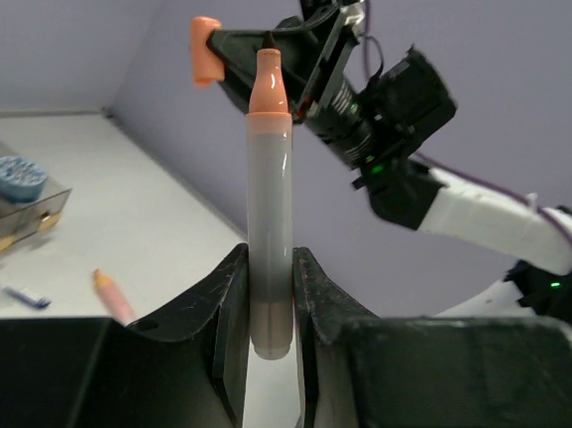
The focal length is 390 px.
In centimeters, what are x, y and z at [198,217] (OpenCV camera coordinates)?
(-17.8, 0.8, 79.4)

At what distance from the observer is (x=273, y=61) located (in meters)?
0.120

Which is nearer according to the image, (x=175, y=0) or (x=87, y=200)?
(x=87, y=200)

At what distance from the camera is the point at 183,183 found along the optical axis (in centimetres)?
86.2

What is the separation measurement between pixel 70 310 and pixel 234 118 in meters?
0.512

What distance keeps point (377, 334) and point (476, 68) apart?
0.751 metres

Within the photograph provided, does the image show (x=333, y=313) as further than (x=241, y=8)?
No

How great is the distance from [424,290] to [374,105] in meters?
0.544

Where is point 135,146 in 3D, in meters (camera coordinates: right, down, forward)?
(-0.331, -0.149, 0.857)

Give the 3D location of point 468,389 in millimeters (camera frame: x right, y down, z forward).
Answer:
(14, 14, 30)

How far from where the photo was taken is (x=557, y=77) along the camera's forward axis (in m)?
0.627

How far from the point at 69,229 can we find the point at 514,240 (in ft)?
1.917

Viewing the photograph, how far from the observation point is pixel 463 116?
2.253 feet

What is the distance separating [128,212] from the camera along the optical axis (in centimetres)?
67.8

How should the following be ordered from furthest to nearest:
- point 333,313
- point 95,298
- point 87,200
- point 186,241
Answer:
point 186,241 > point 87,200 > point 95,298 > point 333,313

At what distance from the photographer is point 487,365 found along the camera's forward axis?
3.1cm

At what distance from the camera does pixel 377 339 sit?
3.3cm

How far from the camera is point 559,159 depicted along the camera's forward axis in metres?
0.654

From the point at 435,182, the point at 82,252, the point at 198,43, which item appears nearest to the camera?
the point at 198,43

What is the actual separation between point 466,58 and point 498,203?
380 mm

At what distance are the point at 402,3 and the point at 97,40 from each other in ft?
1.922

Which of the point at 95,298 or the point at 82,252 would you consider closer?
the point at 95,298

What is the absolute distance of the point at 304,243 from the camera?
2.815 feet
